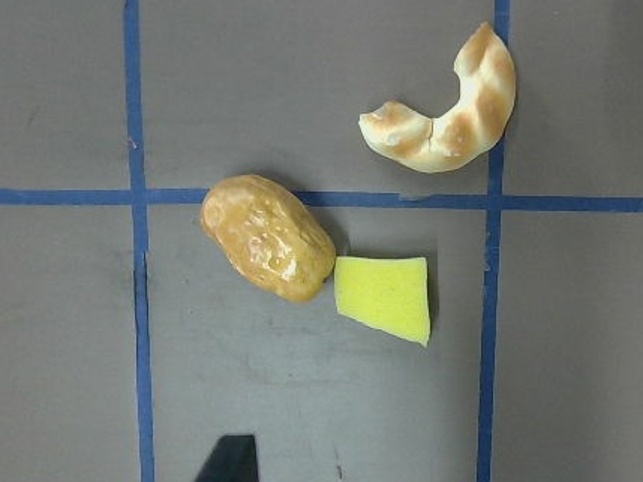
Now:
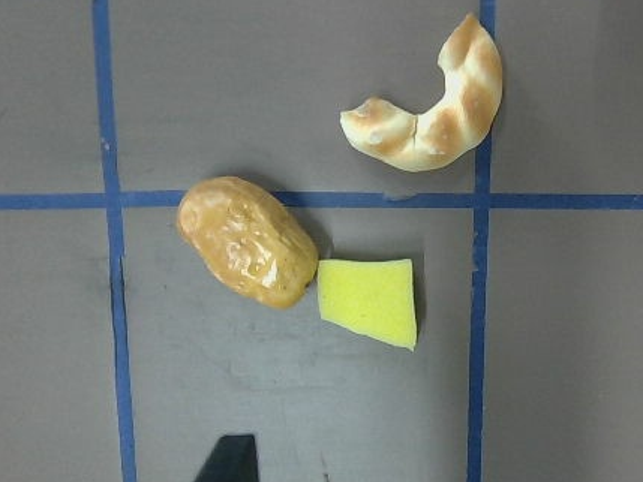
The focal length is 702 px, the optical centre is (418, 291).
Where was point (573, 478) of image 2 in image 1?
[580, 475]
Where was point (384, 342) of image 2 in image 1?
[398, 336]
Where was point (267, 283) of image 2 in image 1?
[287, 277]
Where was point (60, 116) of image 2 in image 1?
[91, 115]
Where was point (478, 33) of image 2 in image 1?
[493, 41]
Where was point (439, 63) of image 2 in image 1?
[455, 69]
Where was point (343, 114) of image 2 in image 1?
[362, 117]
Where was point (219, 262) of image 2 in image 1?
[241, 256]
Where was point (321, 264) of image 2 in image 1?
[338, 260]
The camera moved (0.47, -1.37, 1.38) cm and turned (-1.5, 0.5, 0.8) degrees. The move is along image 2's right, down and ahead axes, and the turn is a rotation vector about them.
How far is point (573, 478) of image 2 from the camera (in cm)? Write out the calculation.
Same point in image 1: (580, 475)
Lens distortion: small
Without the rotation = (580, 475) rotated by (1.5, -0.5, -0.8) degrees = (575, 453)
Parallax in y = 453 - 478 = -25 px
Pixels from centre = 453 - 291 = 162 px
Depth = (focal length × move down - pixels from centre × move ahead) / parallax = (702 × (-1.37) - 162 × 1.38) / (-25) = (-961.74 - 223.56) / (-25) = -1185.3 / (-25) = 47.4 cm
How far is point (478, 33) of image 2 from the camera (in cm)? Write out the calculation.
Same point in image 1: (493, 41)
Lens distortion: small
Without the rotation = (493, 41) rotated by (1.5, -0.5, -0.8) degrees = (484, 19)
Parallax in y = 19 - 33 = -14 px
Pixels from centre = 19 - 291 = -272 px
Depth = (focal length × move down - pixels from centre × move ahead) / parallax = (702 × (-1.37) - (-272) × 1.38) / (-14) = (-961.74 - (-375.36)) / (-14) = -586.38 / (-14) = 41.9 cm
